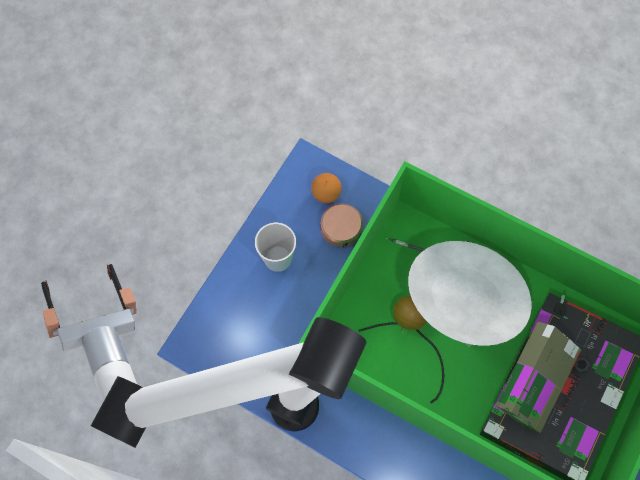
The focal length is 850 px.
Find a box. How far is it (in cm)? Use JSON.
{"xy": [538, 376], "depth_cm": 148.8}
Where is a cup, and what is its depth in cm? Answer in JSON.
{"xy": [276, 246], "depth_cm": 171.8}
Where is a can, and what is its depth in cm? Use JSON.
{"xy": [341, 225], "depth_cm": 170.0}
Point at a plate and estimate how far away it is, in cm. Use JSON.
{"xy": [469, 293], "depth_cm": 157.1}
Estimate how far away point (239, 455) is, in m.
2.354
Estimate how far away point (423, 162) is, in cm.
264.9
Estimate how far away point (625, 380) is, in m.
1.561
